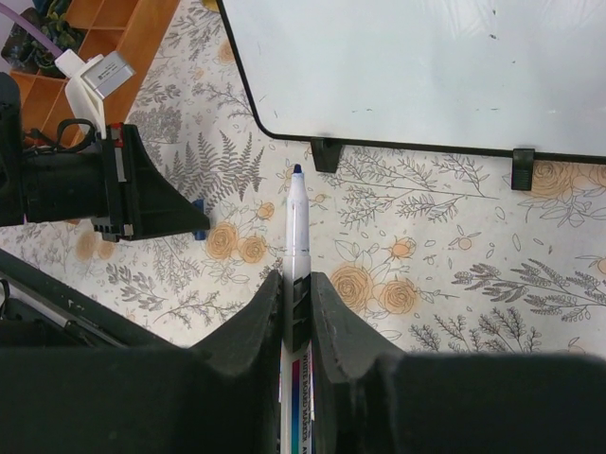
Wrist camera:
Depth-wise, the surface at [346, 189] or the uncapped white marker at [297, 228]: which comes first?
The uncapped white marker at [297, 228] is nearer the lens.
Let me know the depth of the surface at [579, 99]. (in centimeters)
Its depth is about 24.1 centimetres.
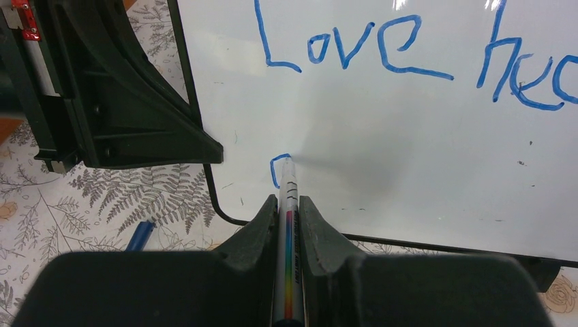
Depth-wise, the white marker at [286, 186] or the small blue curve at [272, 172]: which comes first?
The white marker is nearer the lens.
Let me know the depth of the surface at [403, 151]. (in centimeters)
Its depth is about 18.4 centimetres.
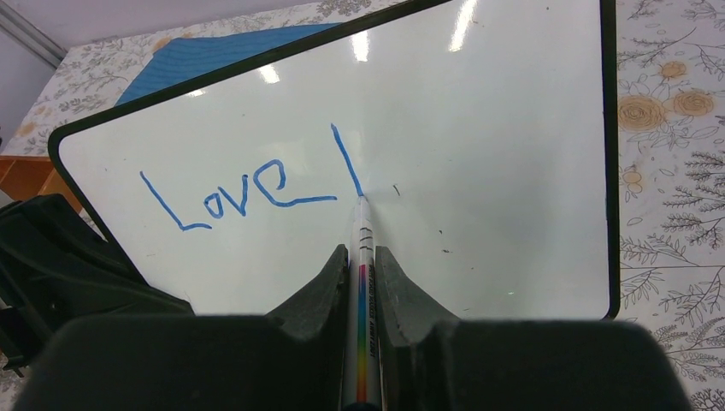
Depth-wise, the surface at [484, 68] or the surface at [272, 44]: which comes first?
The surface at [484, 68] is nearer the lens.
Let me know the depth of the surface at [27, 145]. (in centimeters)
Its depth is about 56.7 centimetres.
